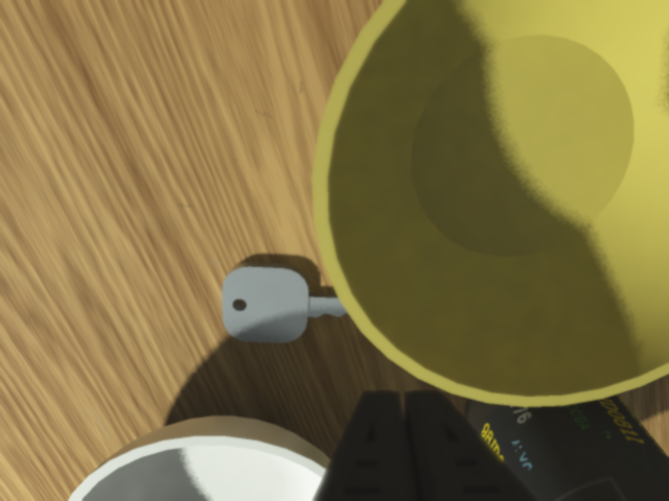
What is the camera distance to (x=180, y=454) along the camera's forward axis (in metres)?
0.171

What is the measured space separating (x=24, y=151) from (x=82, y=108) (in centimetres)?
2.0

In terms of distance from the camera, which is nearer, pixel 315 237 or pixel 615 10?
pixel 615 10

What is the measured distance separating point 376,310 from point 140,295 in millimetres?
71

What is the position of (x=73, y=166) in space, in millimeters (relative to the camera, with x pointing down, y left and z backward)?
(-22, 67, -138)

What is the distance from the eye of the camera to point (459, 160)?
0.137 meters

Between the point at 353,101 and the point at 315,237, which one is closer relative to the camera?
the point at 353,101

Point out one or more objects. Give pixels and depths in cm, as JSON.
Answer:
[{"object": "key", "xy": [272, 303], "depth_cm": 15.2}, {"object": "bowl", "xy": [504, 194], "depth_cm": 14.1}]

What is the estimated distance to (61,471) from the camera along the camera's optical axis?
178 millimetres

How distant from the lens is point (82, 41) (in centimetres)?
12.7

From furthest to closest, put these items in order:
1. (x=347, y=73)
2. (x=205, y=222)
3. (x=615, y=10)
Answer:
(x=205, y=222) → (x=615, y=10) → (x=347, y=73)

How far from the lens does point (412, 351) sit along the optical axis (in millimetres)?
124

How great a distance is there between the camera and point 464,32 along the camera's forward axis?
121 mm

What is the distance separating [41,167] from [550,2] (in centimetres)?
12.9

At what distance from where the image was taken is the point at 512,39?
12.6 cm

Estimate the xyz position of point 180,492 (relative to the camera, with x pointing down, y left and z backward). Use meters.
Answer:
(0.080, 0.051, -0.178)

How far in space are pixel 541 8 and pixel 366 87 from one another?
0.147 ft

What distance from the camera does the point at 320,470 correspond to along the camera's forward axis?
14.2cm
